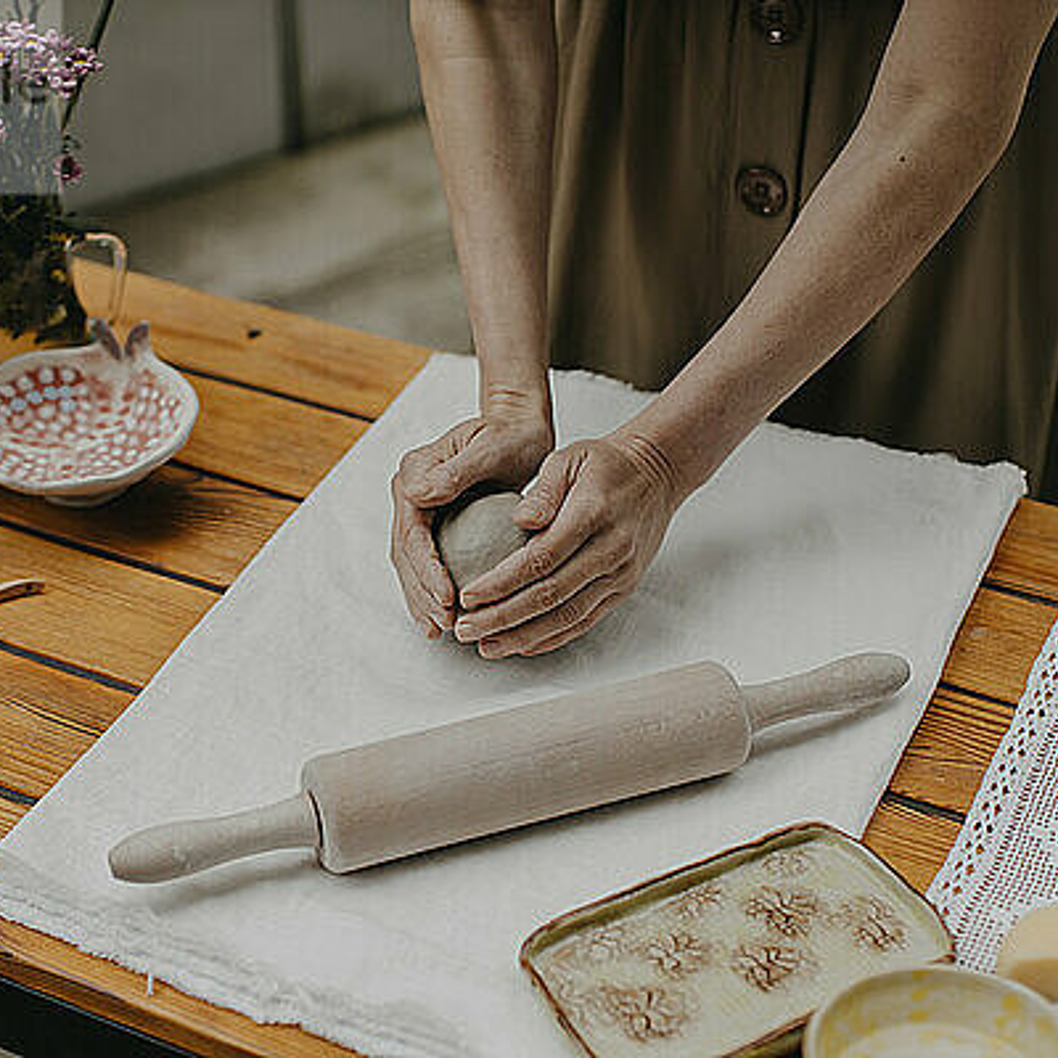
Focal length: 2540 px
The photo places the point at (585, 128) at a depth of 1.49 metres.
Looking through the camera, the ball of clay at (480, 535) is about 1.21 metres away.
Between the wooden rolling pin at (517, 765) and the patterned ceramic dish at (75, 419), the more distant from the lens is the patterned ceramic dish.
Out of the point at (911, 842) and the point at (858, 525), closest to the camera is the point at (911, 842).
